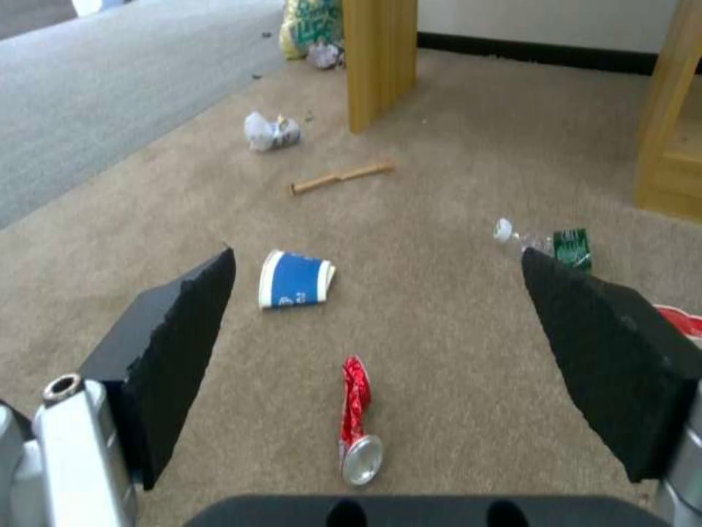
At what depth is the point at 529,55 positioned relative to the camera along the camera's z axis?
48.22 inches

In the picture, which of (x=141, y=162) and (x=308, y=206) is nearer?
(x=308, y=206)

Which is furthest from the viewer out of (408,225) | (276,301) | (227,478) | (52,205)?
(52,205)

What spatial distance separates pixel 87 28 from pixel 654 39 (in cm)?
303.6

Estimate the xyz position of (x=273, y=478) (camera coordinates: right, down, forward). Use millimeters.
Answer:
(-96, 199, 427)

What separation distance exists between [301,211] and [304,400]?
368 millimetres

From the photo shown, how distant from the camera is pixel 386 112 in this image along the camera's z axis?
3.488ft

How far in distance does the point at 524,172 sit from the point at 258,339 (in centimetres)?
63.8

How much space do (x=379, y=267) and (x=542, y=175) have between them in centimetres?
42.5

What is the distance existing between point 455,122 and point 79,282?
933mm

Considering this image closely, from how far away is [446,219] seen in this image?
2.341 feet

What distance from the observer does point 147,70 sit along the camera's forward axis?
159.1 cm

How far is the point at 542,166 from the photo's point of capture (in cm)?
80.0

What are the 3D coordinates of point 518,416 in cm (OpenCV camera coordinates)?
(21.3, 14.9, 44.5)

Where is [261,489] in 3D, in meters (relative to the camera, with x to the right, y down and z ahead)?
(-0.109, 0.205, 0.420)

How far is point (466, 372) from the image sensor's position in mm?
492

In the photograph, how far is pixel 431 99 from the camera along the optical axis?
1.095 m

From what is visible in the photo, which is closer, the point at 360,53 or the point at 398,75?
the point at 360,53

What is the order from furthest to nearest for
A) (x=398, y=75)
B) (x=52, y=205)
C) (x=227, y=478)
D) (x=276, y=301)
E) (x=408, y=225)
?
(x=398, y=75) → (x=52, y=205) → (x=408, y=225) → (x=276, y=301) → (x=227, y=478)

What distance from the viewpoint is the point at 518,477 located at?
401 mm

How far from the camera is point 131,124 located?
120.3 centimetres

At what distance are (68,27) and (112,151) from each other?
6.780 ft

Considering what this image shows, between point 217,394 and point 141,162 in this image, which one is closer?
point 217,394
